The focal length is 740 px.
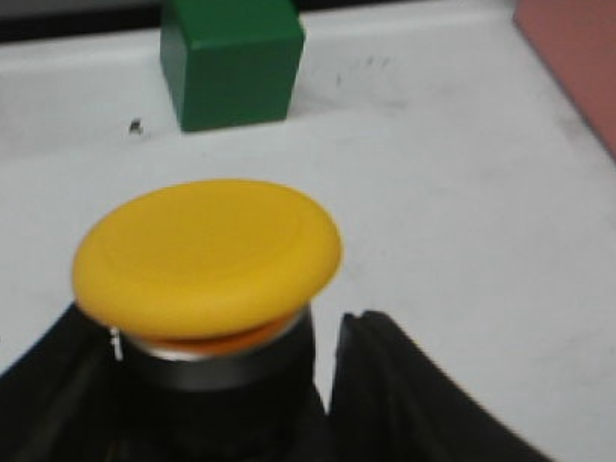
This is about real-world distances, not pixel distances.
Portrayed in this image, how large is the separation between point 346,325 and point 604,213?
24.9cm

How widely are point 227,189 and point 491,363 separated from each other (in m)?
0.189

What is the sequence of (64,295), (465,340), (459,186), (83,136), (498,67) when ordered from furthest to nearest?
(498,67), (459,186), (83,136), (465,340), (64,295)

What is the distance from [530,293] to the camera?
0.990 feet

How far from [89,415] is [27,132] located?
233 millimetres

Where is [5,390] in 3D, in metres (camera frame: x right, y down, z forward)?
(-0.036, 0.019, 0.086)

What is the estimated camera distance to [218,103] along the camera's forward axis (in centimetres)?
30.8

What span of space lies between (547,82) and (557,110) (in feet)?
0.064

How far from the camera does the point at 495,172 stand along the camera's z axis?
0.337 metres

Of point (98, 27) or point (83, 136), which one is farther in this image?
point (98, 27)

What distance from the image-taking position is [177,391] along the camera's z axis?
0.335 feet

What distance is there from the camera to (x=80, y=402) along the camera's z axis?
9.1 cm

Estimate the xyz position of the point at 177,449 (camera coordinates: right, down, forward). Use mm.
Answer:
(-19, 31, 107)

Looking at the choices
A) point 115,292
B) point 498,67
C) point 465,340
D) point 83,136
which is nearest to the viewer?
point 115,292

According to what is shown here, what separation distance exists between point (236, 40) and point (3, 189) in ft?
0.357

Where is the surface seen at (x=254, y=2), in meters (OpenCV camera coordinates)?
(-0.022, -0.093, 0.297)

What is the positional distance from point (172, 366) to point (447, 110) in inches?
10.97

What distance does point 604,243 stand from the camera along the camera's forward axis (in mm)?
324

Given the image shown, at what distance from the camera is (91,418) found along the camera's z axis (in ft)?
0.316

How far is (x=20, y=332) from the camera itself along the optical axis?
25.1 centimetres

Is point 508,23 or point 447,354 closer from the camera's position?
point 447,354

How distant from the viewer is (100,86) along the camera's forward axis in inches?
12.72

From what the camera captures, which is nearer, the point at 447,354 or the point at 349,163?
the point at 447,354
